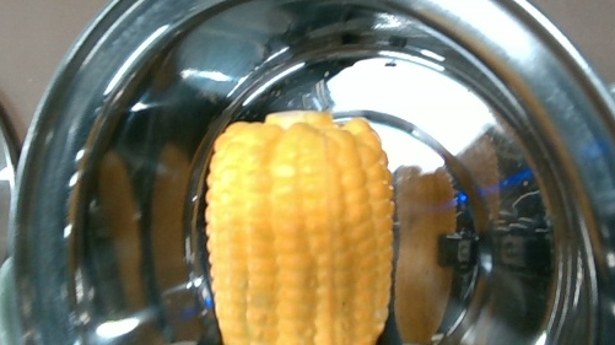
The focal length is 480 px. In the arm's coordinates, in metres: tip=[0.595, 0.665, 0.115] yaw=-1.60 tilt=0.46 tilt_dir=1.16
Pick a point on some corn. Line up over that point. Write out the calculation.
Corn: at (302, 260)
Where the gripper would land: (408, 265)
Gap right in the picture ≈ 0.022 m (as if seen from straight overhead; perspective puts the point's pixel left of the landing spot)
Gap up in the picture ≈ 0.031 m
Picture right, in the arm's axes = (cos(yaw), sin(yaw)) = (cos(-1.60), sin(-1.60)) = (-0.029, -1.000)
Picture up, in the arm's axes = (-sin(yaw), cos(yaw)) = (1.000, -0.029)
Move = gap right × picture right + gap up × picture up = 0.022 × (-0.029, -1.000) + 0.031 × (1.000, -0.029) = (0.030, -0.023) m
New position = tip + move = (0.595, 0.665) + (0.030, -0.023) = (0.625, 0.642) m
Distance to move = √(0.030² + (-0.023)²) = 0.038 m
Lined up to begin with (within 0.02 m)? 0.038 ≥ 0.02, so no
